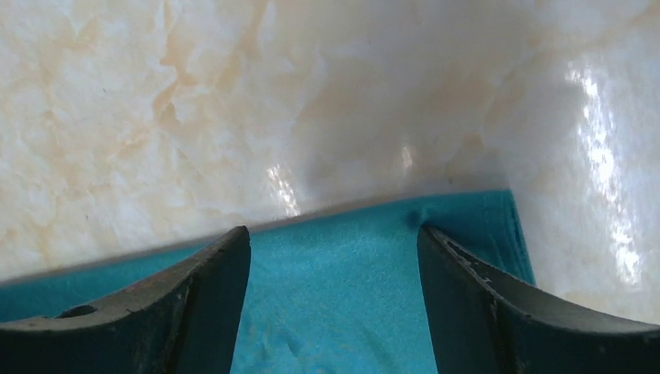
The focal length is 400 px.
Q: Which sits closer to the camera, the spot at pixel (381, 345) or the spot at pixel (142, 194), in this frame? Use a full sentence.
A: For the spot at pixel (381, 345) versus the spot at pixel (142, 194), closer to the camera is the spot at pixel (381, 345).
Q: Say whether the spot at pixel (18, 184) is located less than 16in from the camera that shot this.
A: yes
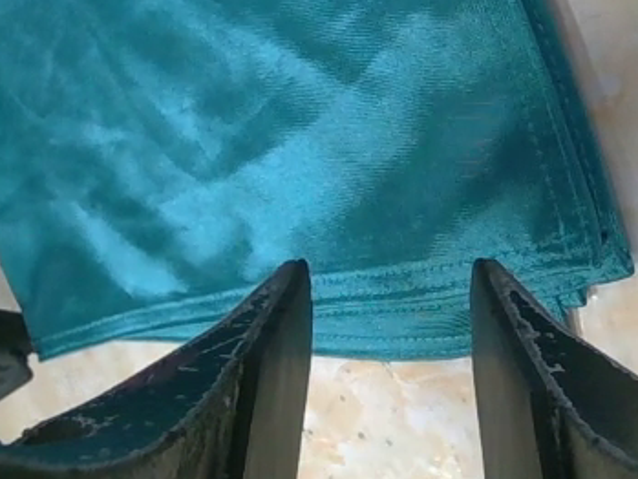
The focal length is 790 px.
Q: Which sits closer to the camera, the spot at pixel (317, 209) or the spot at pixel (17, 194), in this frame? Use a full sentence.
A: For the spot at pixel (317, 209) versus the spot at pixel (17, 194), closer to the camera is the spot at pixel (317, 209).
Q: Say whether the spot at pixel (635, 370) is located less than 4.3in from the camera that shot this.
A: no
